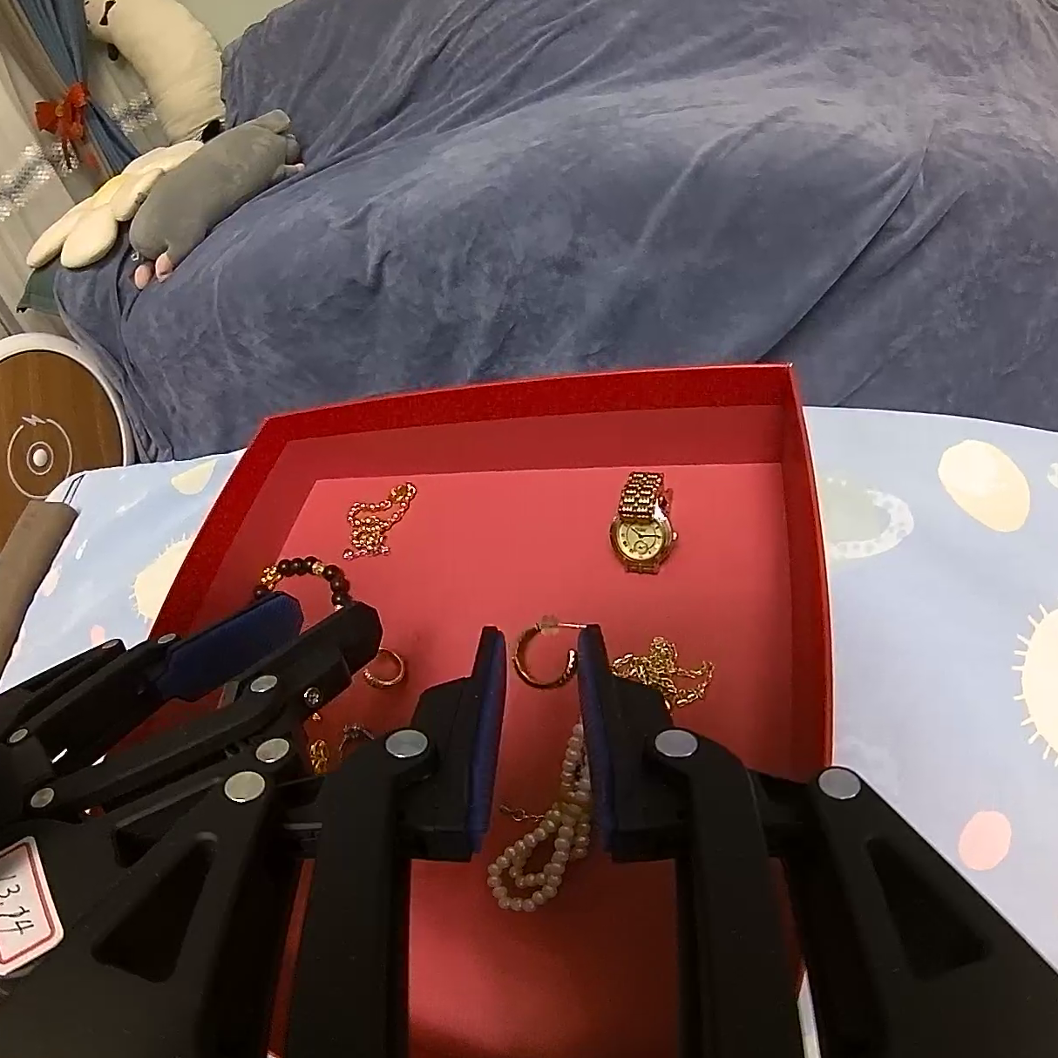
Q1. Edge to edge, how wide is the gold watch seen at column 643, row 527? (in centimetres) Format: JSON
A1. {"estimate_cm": 2.1}

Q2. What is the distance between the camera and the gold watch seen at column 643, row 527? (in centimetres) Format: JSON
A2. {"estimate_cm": 18.2}

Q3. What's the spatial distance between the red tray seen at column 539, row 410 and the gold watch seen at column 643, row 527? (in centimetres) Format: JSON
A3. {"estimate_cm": 6.1}

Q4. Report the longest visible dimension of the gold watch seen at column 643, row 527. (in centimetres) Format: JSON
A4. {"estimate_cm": 3.5}

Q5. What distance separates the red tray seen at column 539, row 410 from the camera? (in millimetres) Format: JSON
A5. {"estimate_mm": 205}

